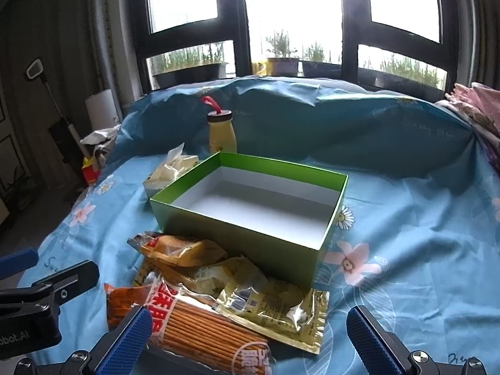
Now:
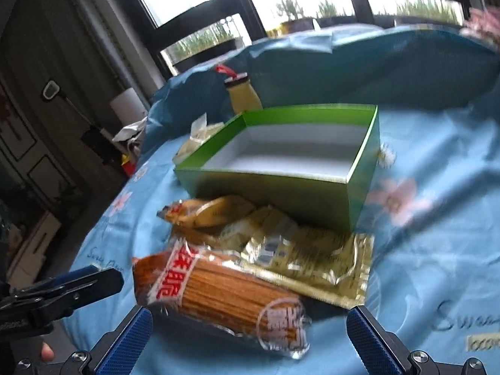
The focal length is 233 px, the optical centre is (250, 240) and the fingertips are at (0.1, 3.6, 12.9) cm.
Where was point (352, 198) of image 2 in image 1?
[317, 261]
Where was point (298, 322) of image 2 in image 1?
[266, 361]
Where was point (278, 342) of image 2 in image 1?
out of view
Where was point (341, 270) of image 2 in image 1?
[302, 320]
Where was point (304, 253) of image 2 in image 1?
[271, 304]
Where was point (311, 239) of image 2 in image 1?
[277, 291]
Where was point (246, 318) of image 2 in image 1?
[223, 356]
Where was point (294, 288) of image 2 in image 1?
[264, 333]
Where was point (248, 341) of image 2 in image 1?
out of view
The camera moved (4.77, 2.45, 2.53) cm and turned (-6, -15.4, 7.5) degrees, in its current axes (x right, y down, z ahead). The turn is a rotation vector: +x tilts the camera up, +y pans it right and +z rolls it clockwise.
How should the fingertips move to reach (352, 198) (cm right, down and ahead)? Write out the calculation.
Same point in image 1: (317, 261)
Lens distortion: too large to triangulate
Depth by eye ≈ 20.4 cm
Right of the camera ≈ 9.7 cm
Down from the camera ≈ -3.9 cm
From the fingertips = (right, down, depth) − fingertips = (9.7, -3.9, 20.4) − (0.1, 3.6, 12.9) = (9.6, -7.5, 7.5) cm
If I closed now, would that point be between the fingertips? no
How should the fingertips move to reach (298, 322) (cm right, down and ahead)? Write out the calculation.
Same point in image 1: (266, 361)
Lens distortion: large, but it mostly cancels out here
With the camera's turn undone = (266, 361) rotated by (6, 15.4, -7.5) degrees = (344, 331)
Disparity in x = 344 − 298 = 46 px
Pixels from centre = 344 − 250 = 94 px
Depth = (focal length × move right − pixels from centre × move ahead) ÷ disparity = (233 × 4.77 − 94 × 2.53) ÷ 46 = (1111.41 − 237.82) ÷ 46 = 873.59 ÷ 46 = 19.0 cm
Right of the camera ≈ 4.2 cm
Down from the camera ≈ 7.1 cm
From the fingertips = (right, down, depth) − fingertips = (4.2, 7.1, 19.0) − (0.1, 3.6, 12.9) = (4.1, 3.5, 6.1) cm
If I closed now, would that point be between the fingertips? no
